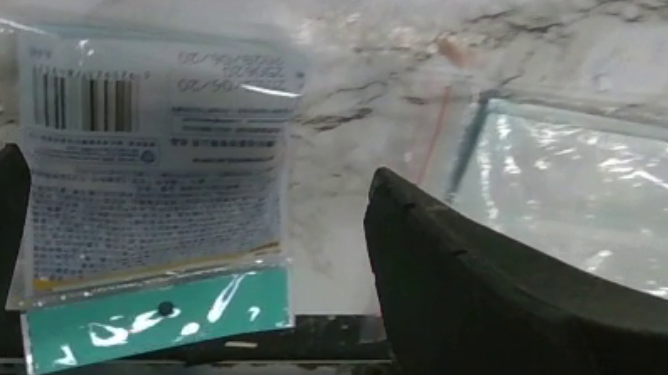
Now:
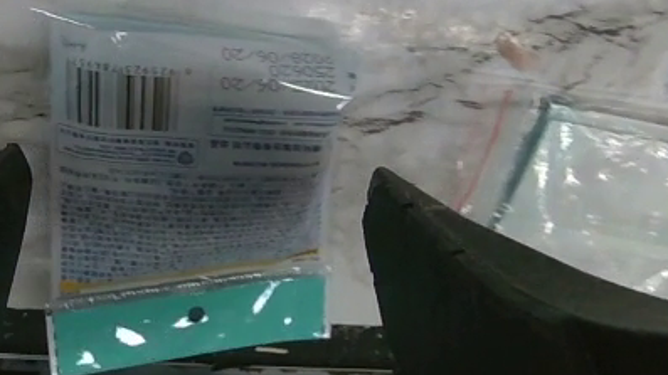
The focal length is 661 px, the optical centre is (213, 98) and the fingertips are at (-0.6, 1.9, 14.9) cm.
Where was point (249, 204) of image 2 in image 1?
[210, 199]
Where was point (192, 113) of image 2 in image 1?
[153, 114]
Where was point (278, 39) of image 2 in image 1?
[231, 43]
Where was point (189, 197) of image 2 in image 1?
[153, 194]
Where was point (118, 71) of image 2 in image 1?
[82, 76]
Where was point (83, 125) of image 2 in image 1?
[50, 128]
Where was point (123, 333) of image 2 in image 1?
[96, 329]
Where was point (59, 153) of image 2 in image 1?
[29, 156]
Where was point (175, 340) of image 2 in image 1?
[146, 335]
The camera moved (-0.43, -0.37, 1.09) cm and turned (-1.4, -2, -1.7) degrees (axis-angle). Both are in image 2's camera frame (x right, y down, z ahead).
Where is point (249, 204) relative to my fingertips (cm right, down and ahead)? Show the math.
In image 1: (210, 199)
Lens distortion: small
Corrected for the turn = (210, 199) rotated by (1.4, 2, 1.7) degrees = (230, 183)
Shift in y = 183 - 204 = -21 px
Pixels from centre = 183 - 98 = 85 px
Depth = (focal length * move down - pixels from centre * move ahead) / shift = (661 * (-0.37) - 85 * 1.09) / (-21) = (-244.57 - 92.65) / (-21) = -337.22 / (-21) = 16.1 cm
Right of the camera = (x - centre x) * depth / focal length = (249 - 213) * 16.1 / 661 = 0.9 cm
Down from the camera = (y - centre y) * depth / focal length = (204 - 98) * 16.1 / 661 = 2.6 cm
From the fingertips = (right, down, depth) - fingertips = (0.9, 2.6, 16.1) - (-0.6, 1.9, 14.9) = (1.5, 0.7, 1.2) cm
Would the fingertips close on that exact spot? maybe
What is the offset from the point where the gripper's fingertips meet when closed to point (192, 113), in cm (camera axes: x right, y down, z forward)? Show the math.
In image 1: (153, 114)
Lens distortion: small, but the shift is too small to rely on once the turn is undone
Depth ≈ 14.7 cm
Right of the camera = (x - centre x) * depth / focal length = (192 - 213) * 14.7 / 661 = -0.5 cm
Down from the camera = (y - centre y) * depth / focal length = (113 - 98) * 14.7 / 661 = 0.3 cm
From the fingertips = (right, down, depth) - fingertips = (-0.5, 0.3, 14.7) - (-0.6, 1.9, 14.9) = (0.1, -1.6, -0.2) cm
Would the fingertips close on that exact spot? maybe
